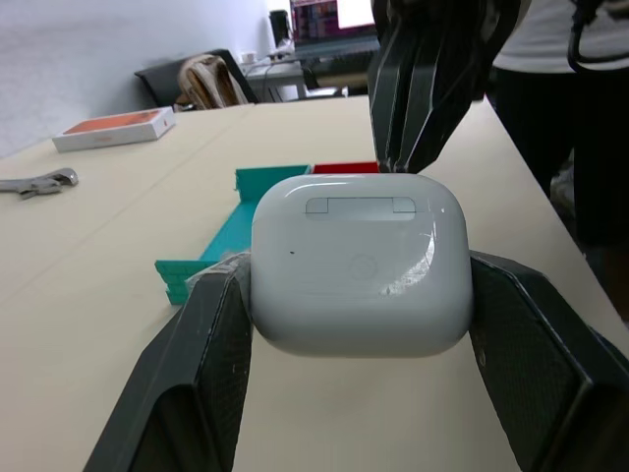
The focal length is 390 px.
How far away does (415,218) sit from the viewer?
0.297 ft

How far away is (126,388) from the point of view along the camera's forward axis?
59 mm

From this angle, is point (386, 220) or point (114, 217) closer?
point (386, 220)

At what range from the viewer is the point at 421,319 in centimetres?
8.1

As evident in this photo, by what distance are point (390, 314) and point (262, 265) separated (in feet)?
0.10

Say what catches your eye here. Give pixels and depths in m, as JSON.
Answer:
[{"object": "case", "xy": [363, 260], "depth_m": 0.087}]

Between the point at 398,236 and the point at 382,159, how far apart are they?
30 mm

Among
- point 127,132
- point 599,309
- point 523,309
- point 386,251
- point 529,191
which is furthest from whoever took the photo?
point 127,132

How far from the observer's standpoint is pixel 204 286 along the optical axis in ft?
0.26

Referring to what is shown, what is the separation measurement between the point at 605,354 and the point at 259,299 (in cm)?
6.4

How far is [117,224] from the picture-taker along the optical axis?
1.236 ft

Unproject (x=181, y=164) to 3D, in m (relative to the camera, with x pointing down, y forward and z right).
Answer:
(-0.099, 0.514, -0.171)

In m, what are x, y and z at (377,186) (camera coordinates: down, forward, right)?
(-0.013, 0.094, 0.016)

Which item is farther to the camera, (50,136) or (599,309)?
(50,136)

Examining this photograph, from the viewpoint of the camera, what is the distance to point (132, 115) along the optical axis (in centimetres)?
72.3

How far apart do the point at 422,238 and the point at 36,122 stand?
951 mm

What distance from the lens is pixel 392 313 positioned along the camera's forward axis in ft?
0.27

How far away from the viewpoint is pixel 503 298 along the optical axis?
0.08 metres
